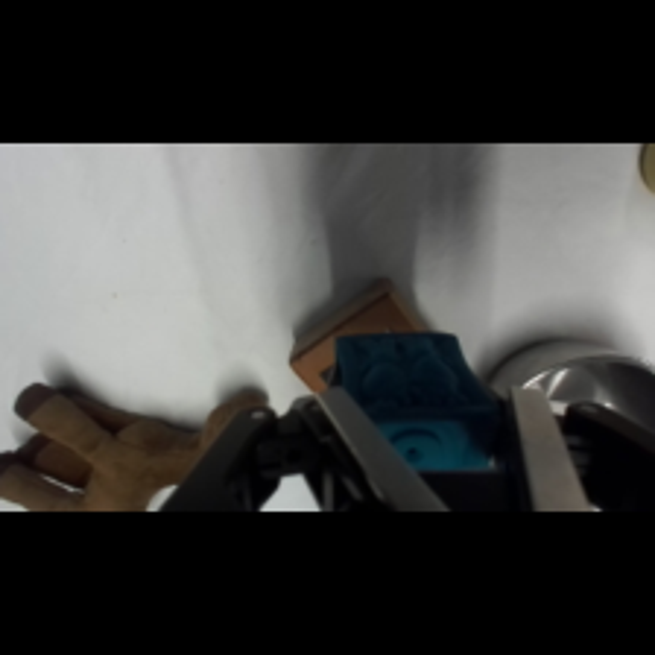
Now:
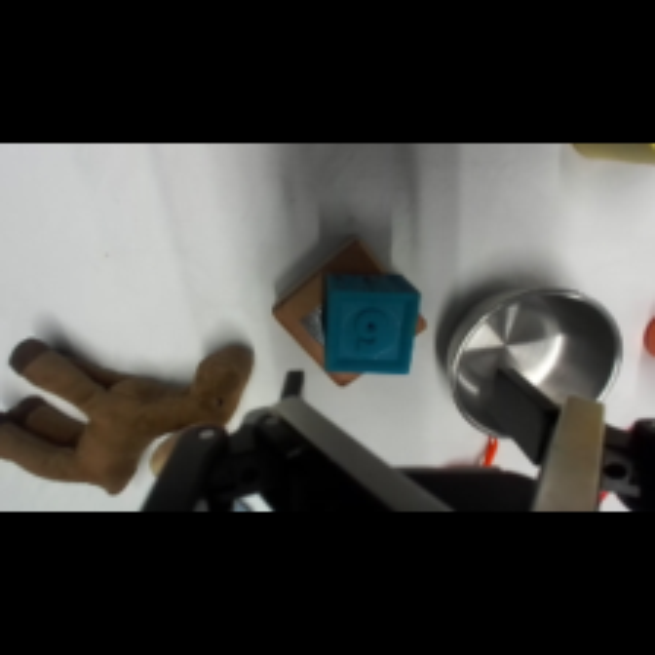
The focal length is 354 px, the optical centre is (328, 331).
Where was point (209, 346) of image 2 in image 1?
[222, 392]
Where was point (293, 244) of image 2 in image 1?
[314, 288]
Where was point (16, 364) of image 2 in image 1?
[21, 410]
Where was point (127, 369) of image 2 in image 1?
[136, 410]
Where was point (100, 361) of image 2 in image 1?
[109, 400]
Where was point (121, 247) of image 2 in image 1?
[130, 287]
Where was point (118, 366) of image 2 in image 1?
[127, 407]
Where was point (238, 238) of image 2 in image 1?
[254, 280]
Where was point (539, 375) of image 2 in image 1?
hidden
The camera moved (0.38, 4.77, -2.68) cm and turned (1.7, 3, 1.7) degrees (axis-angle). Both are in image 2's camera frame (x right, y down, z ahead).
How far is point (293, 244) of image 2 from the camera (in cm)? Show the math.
Match in image 1: (314, 288)
Lens distortion: small
With the camera's turn undone = (314, 288) rotated by (-1.7, -3, -1.7) degrees = (294, 299)
Parallax in y = 299 - 244 = 55 px
Pixels from centre = 299 - 331 = -32 px
Depth = (focal length · move down - pixels from centre · move ahead) / parallax = (354 · 4.77 - (-32) · (-2.68)) / 55 = (1688.58 - 85.76) / 55 = 1602.82 / 55 = 29.1 cm
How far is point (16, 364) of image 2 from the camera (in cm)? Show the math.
Match in image 1: (21, 410)
Lens distortion: small
With the camera's turn undone = (21, 410) rotated by (-1.7, -3, -1.7) degrees = (-13, 435)
Parallax in y = 435 - 364 = 71 px
Pixels from centre = 435 - 331 = 104 px
Depth = (focal length · move down - pixels from centre · move ahead) / parallax = (354 · 4.77 - 104 · (-2.68)) / 71 = (1688.58 - (-278.72)) / 71 = 1967.3 / 71 = 27.7 cm
